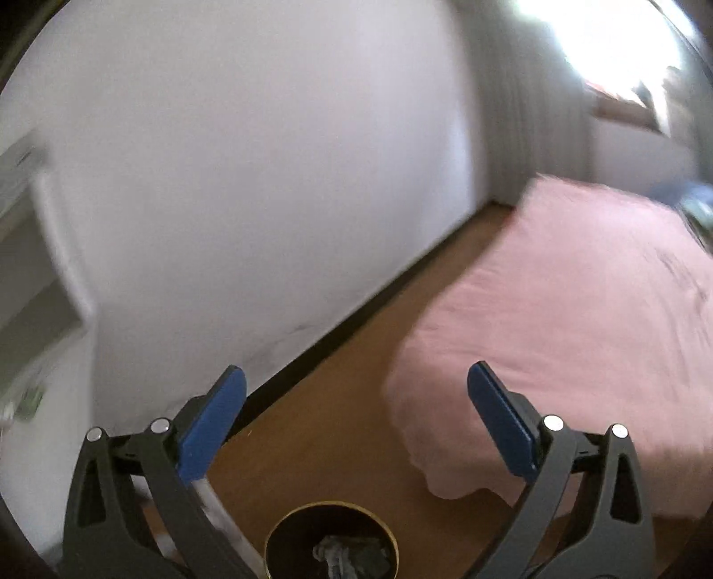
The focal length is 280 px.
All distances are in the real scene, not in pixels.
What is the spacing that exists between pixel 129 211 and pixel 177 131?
0.23 meters

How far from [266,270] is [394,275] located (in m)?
0.70

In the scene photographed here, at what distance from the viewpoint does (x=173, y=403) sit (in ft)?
2.19

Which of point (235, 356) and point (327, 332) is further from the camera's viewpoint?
point (327, 332)

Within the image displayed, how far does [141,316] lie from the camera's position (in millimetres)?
554

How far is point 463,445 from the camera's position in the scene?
0.36 meters

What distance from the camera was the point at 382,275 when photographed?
127.4 centimetres

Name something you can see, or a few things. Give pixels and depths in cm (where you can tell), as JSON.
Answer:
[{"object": "pink cover", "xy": [579, 312]}, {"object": "white wall", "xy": [268, 178], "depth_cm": 74.0}]

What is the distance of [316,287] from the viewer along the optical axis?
1.00 m

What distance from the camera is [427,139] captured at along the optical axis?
129.2cm

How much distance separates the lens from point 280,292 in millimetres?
891

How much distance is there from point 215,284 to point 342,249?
511 millimetres

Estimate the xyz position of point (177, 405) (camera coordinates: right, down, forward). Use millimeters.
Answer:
(-574, 348, 680)

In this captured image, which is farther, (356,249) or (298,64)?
(356,249)

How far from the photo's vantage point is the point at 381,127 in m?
1.02

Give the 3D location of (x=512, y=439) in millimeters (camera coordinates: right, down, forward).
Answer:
(48, 45, 67)

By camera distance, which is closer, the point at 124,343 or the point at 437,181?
the point at 124,343

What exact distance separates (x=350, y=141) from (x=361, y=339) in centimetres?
81.5
